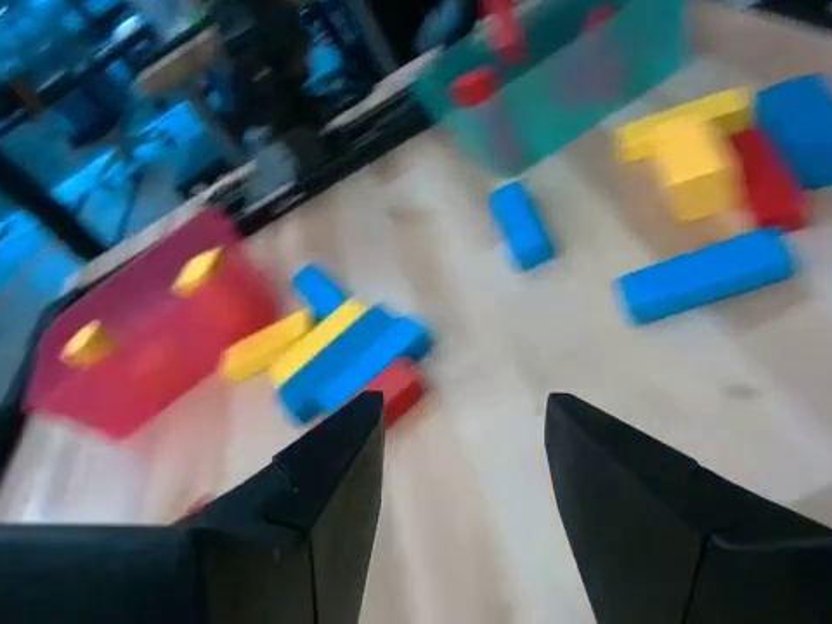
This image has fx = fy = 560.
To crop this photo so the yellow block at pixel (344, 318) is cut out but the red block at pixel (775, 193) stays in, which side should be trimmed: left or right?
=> left
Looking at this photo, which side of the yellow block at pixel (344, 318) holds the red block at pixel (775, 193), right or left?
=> right
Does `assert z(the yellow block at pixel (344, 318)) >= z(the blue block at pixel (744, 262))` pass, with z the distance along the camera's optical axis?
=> yes
